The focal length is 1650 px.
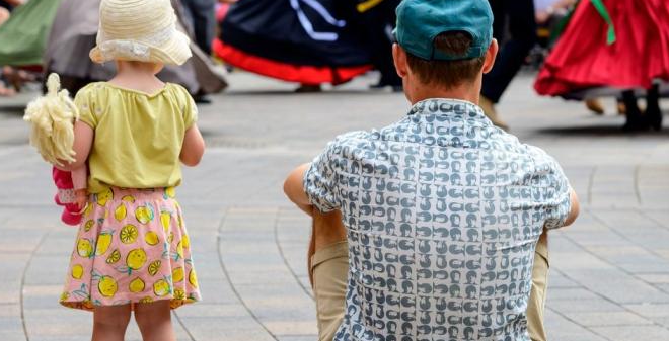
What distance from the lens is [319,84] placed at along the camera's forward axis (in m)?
16.2

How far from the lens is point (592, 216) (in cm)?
744

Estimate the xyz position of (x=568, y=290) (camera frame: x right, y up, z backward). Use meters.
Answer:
(0.82, -0.43, -5.83)

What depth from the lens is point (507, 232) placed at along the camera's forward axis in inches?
121

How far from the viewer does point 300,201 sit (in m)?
3.30

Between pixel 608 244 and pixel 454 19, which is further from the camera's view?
pixel 608 244

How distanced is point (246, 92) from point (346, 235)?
1263cm

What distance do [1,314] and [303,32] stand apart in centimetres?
1045

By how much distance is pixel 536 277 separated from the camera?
3376 mm

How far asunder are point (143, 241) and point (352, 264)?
0.95m

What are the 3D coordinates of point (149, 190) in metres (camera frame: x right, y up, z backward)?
(-0.45, -0.05, -4.02)

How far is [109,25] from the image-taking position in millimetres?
4023

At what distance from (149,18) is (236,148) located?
629cm

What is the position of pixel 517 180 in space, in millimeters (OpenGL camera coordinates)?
(342, -19, -3092)

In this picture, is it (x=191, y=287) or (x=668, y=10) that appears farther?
(x=668, y=10)

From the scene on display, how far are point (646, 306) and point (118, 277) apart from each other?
7.43ft

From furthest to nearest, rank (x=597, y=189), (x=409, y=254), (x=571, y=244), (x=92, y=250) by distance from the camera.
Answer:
(x=597, y=189) → (x=571, y=244) → (x=92, y=250) → (x=409, y=254)

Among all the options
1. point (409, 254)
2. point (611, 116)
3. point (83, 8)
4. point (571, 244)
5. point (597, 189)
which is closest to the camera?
point (409, 254)

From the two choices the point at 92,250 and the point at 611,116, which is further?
the point at 611,116

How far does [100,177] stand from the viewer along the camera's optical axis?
3964 mm

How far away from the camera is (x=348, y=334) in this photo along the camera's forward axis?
316 centimetres

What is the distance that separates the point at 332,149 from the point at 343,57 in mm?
12636

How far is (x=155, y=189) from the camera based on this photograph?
4.03 metres
